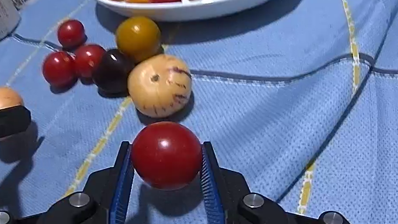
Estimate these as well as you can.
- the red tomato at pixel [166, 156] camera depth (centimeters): 10
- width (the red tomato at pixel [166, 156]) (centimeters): 3
